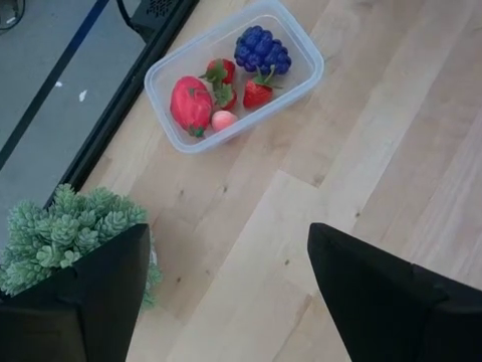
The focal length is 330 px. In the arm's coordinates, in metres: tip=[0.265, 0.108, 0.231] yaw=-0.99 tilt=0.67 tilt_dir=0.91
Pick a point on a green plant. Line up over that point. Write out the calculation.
Green plant: at (57, 232)
Going straight down, the gripper lands at: (272, 265)
Gap right in the image ≈ -0.154 m
Gap up in the image ≈ 0.022 m
Image right, in the arm's axes = (cos(yaw), sin(yaw)) = (cos(-0.99), sin(-0.99)) = (0.549, -0.836)
Image up, in the arm's axes = (-sin(yaw), cos(yaw)) = (0.836, 0.549)
Move = gap right · image right + gap up · image up = -0.154 · (0.549, -0.836) + 0.022 · (0.836, 0.549) = (-0.066, 0.141) m
New position = tip + move = (0.265, 0.108) + (-0.066, 0.141) = (0.199, 0.249) m
Length of the move = √((-0.066)² + 0.141²) = 0.156 m
Already lined up (within 0.02 m)? 0.156 ≥ 0.02, so no
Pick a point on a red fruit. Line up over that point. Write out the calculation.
Red fruit: at (192, 104)
Going straight down, the gripper lands at: (272, 265)
Gap right in the image ≈ -0.071 m
Gap up in the image ≈ 0.169 m
Image right, in the arm's axes = (cos(yaw), sin(yaw)) = (cos(-0.99), sin(-0.99)) = (0.549, -0.836)
Image up, in the arm's axes = (-sin(yaw), cos(yaw)) = (0.836, 0.549)
Move = gap right · image right + gap up · image up = -0.071 · (0.549, -0.836) + 0.169 · (0.836, 0.549) = (0.102, 0.152) m
New position = tip + move = (0.265, 0.108) + (0.102, 0.152) = (0.367, 0.260) m
Length of the move = √(0.102² + 0.152²) = 0.183 m
Already lined up (within 0.02 m)? 0.183 ≥ 0.02, so no
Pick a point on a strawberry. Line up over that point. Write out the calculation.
Strawberry: at (221, 68)
Going straight down, the gripper lands at: (272, 265)
Gap right in the image ≈ -0.040 m
Gap up in the image ≈ 0.214 m
Image right, in the arm's axes = (cos(yaw), sin(yaw)) = (cos(-0.99), sin(-0.99)) = (0.549, -0.836)
Image up, in the arm's axes = (-sin(yaw), cos(yaw)) = (0.836, 0.549)
Move = gap right · image right + gap up · image up = -0.040 · (0.549, -0.836) + 0.214 · (0.836, 0.549) = (0.157, 0.151) m
New position = tip + move = (0.265, 0.108) + (0.157, 0.151) = (0.422, 0.259) m
Length of the move = √(0.157² + 0.151²) = 0.218 m
Already lined up (within 0.02 m)? 0.218 ≥ 0.02, so no
